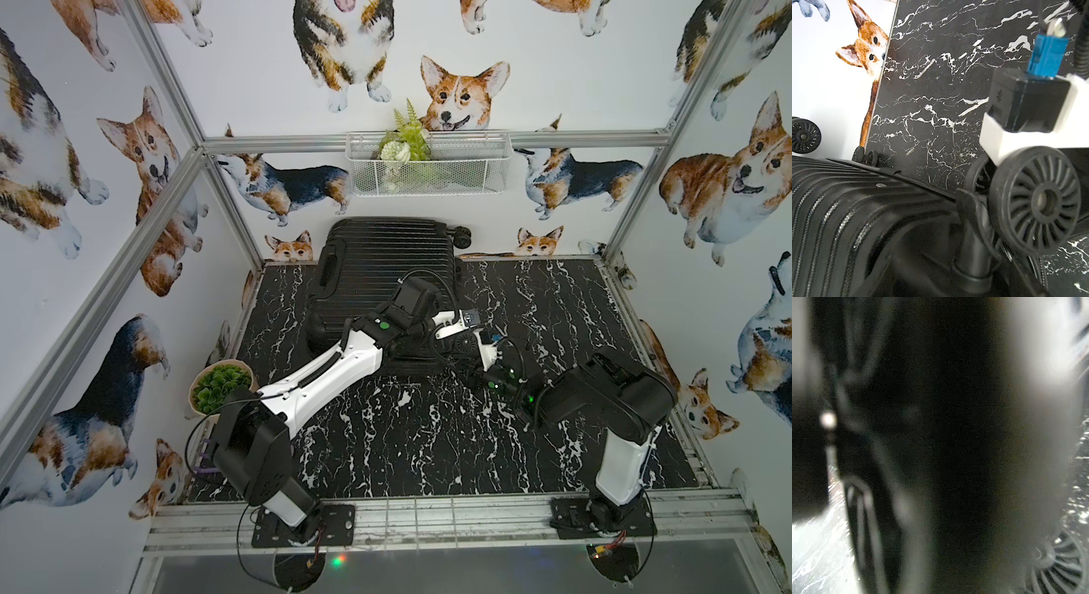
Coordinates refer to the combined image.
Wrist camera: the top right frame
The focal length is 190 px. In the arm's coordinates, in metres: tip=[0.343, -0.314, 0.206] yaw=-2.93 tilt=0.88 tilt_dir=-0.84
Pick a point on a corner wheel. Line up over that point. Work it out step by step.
Corner wheel: pixel (1038, 199)
Where the gripper would land: (1027, 237)
Error right in the picture ≈ 0.042 m
Error up in the picture ≈ 0.031 m
Picture right, in the arm's axes = (cos(yaw), sin(yaw)) = (cos(-2.93), sin(-2.93)) = (-0.978, -0.210)
Picture up, in the arm's axes = (-sin(yaw), cos(yaw)) = (0.210, -0.978)
Move = error right · picture right + error up · picture up = 0.042 · (-0.978, -0.210) + 0.031 · (0.210, -0.978) = (-0.035, -0.039) m
Target = tip + move = (0.343, -0.314) + (-0.035, -0.039) = (0.308, -0.353) m
Length of the move = √((-0.035)² + (-0.039)²) = 0.052 m
Lined up before moving (within 0.02 m)? 0.052 ≥ 0.02, so no
